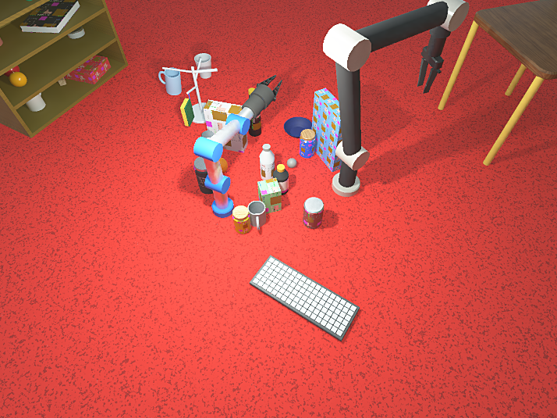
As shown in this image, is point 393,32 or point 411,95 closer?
point 393,32

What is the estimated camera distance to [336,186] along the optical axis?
4.994 ft

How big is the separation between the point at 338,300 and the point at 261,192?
1.534 feet

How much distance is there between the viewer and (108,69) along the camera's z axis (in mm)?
2029

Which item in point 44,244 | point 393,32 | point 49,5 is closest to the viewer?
point 393,32

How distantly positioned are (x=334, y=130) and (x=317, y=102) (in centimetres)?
13.3

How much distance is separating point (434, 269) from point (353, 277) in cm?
29.0

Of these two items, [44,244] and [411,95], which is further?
[411,95]

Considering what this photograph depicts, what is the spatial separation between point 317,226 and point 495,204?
72.8cm

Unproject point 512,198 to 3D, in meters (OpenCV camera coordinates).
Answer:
(0.943, -0.041, 1.522)

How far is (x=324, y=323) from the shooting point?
1.214 m

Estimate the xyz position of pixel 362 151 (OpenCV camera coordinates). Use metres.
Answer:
(0.300, -0.207, 1.360)

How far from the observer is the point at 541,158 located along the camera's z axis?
164.8 cm

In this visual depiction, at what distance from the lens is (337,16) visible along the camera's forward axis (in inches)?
93.27

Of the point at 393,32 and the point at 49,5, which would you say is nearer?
the point at 393,32

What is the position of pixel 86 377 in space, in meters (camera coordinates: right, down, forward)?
(-0.573, 0.504, 1.141)

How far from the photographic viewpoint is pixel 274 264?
1339 millimetres

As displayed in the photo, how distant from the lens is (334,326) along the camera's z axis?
3.974 ft

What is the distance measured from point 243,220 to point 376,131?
0.807 meters

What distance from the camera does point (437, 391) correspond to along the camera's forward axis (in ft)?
3.640

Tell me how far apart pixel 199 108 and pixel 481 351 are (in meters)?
1.523

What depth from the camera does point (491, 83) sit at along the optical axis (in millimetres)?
1961

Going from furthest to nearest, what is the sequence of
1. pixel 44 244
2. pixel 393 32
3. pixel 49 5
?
pixel 49 5 > pixel 44 244 > pixel 393 32
